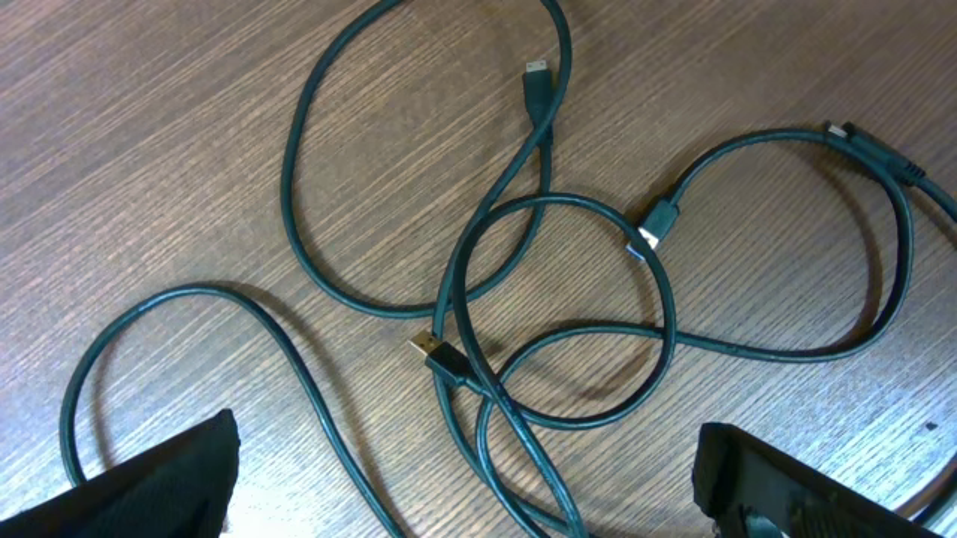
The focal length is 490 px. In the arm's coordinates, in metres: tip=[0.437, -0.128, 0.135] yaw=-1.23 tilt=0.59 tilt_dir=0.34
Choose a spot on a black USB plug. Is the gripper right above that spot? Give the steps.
Black USB plug: pixel (536, 79)
Where the gripper would land: (473, 390)
Offset right in the image ≈ 0.031 m
Offset up in the image ≈ 0.158 m
Image right, in the arm's axes = (cos(yaw), sin(yaw)) = (cos(-1.23), sin(-1.23)) = (0.334, -0.942)
Image up, in the arm's axes = (-sin(yaw), cos(yaw)) = (0.942, 0.334)
Move = offset right × image right + offset up × image up = 0.031 × (0.334, -0.942) + 0.158 × (0.942, 0.334) = (0.159, 0.024) m
New position = tip + move = (0.437, -0.128) + (0.159, 0.024) = (0.596, -0.104) m
Distance to move = √(0.159² + 0.024²) = 0.161 m
Lined up (within 0.02 m)? 0.161 ≥ 0.02, so no
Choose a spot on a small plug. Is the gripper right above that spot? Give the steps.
Small plug: pixel (905, 171)
Where the gripper would land: (473, 390)
Offset right in the image ≈ 0.217 m
Offset up in the image ≈ 0.109 m
Image right, in the arm's axes = (cos(yaw), sin(yaw)) = (cos(-1.23), sin(-1.23)) = (0.334, -0.942)
Image up, in the arm's axes = (-sin(yaw), cos(yaw)) = (0.942, 0.334)
Move = offset right × image right + offset up × image up = 0.217 × (0.334, -0.942) + 0.109 × (0.942, 0.334) = (0.175, -0.168) m
New position = tip + move = (0.437, -0.128) + (0.175, -0.168) = (0.612, -0.296) m
Distance to move = √(0.175² + (-0.168)²) = 0.243 m
Lined up (within 0.02 m)? 0.243 ≥ 0.02, so no
